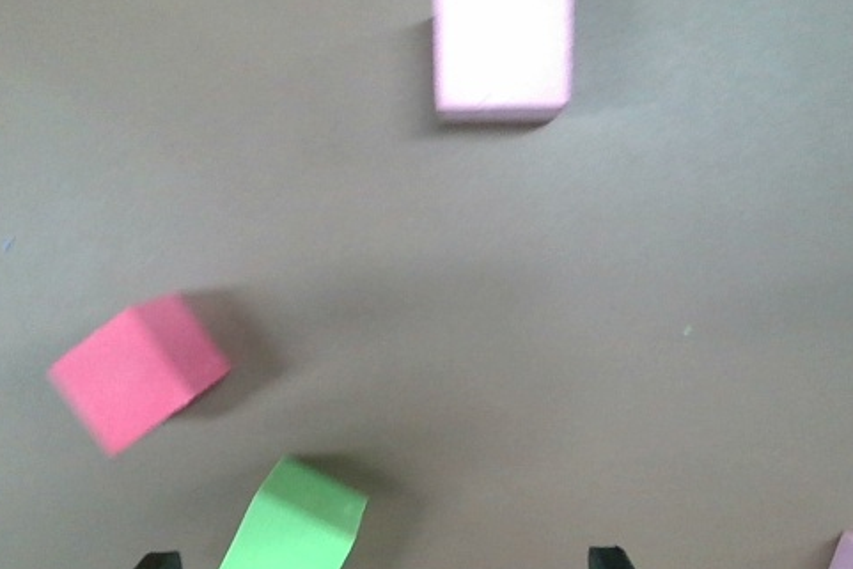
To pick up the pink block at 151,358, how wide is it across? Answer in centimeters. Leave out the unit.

8.2

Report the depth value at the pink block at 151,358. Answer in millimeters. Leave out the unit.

367

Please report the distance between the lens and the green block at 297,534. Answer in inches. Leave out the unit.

14.9

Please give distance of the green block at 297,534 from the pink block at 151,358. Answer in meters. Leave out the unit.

0.124

